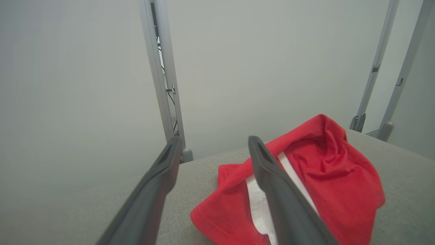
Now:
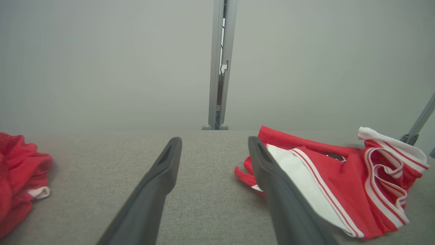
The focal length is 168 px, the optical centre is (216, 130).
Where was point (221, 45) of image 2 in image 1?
[162, 67]
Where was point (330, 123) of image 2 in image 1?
[291, 122]
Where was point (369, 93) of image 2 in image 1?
[318, 86]
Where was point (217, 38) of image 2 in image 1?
[155, 61]
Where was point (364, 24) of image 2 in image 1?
[298, 25]
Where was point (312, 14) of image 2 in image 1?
[248, 23]
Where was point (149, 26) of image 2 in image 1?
[71, 63]
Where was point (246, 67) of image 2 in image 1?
[195, 87]
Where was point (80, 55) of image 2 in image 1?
out of view
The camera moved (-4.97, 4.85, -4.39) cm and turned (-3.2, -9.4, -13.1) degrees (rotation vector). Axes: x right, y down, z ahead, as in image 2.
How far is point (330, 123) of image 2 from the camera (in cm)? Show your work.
Match in image 1: (291, 122)
Lens distortion: small
Without the rotation = (291, 122) rotated by (3.2, 9.4, 13.1) degrees = (328, 134)
Disparity in y = 134 - 123 = 11 px
Pixels from centre = 134 - 130 = 4 px
Depth = (focal length * move down - pixels from centre * move ahead) / disparity = (168 * 4.85 - 4 * (-4.39)) / 11 = (814.8 - (-17.56)) / 11 = 832.36 / 11 = 75.7 cm
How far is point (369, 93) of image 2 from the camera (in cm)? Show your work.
Match in image 1: (318, 86)
Lens distortion: too large to triangulate
Depth by eye ~ 68.6 cm
